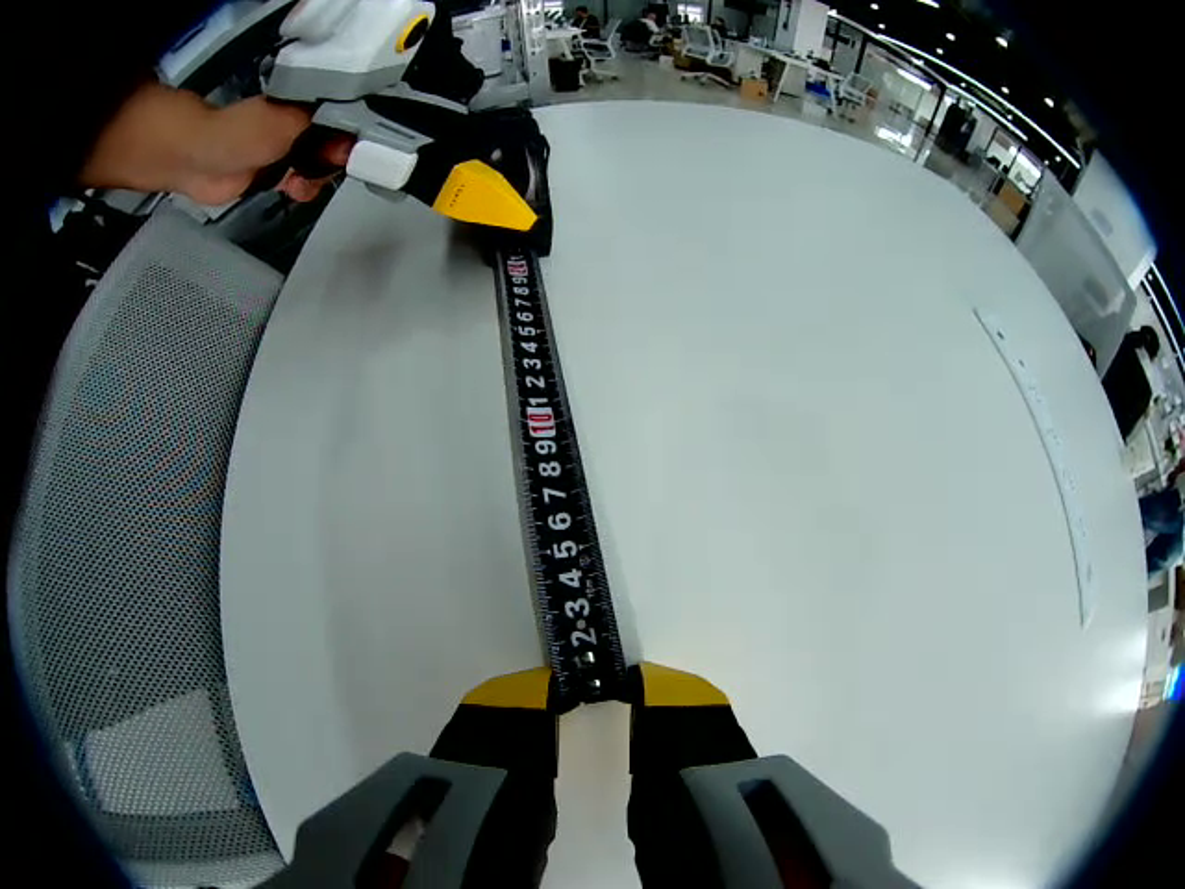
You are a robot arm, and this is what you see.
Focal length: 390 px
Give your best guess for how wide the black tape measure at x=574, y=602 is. 2.0cm
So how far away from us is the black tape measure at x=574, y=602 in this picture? 10.9cm
